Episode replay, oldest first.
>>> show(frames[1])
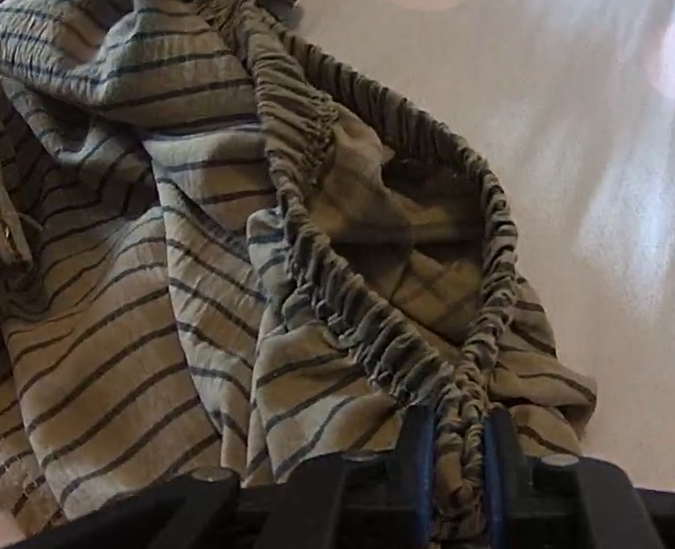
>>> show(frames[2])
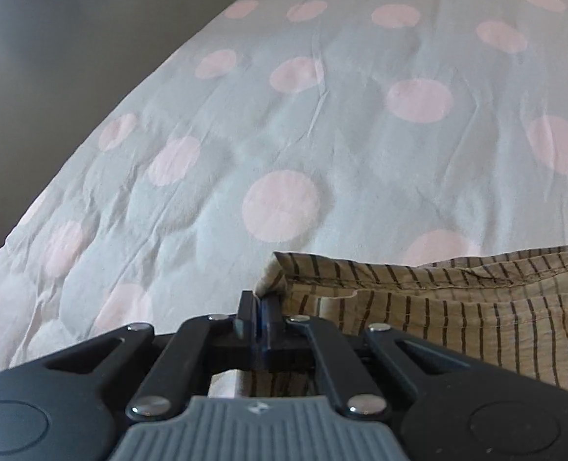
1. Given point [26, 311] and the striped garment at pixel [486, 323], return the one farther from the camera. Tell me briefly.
Probably point [26, 311].
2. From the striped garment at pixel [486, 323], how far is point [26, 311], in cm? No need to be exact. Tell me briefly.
Somewhere around 44 centimeters.
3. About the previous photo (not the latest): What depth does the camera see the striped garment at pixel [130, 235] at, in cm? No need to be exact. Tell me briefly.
21 centimeters.
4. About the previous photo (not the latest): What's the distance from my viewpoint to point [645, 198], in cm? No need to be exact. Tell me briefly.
That's 24 centimeters.
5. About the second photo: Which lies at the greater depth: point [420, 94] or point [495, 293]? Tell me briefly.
Point [420, 94] is more distant.
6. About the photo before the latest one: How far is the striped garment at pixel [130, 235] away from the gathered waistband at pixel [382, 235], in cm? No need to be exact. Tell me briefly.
Approximately 8 centimeters.
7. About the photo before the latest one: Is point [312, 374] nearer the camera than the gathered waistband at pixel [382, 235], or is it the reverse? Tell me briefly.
Point [312, 374] is closest.
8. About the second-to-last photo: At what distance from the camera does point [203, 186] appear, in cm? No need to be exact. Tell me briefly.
It's about 19 centimeters away.
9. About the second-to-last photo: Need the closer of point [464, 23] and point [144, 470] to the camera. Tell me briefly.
Pretty sure it's point [144, 470].
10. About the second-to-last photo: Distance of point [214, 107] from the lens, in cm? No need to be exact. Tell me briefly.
Looks like 20 centimeters.
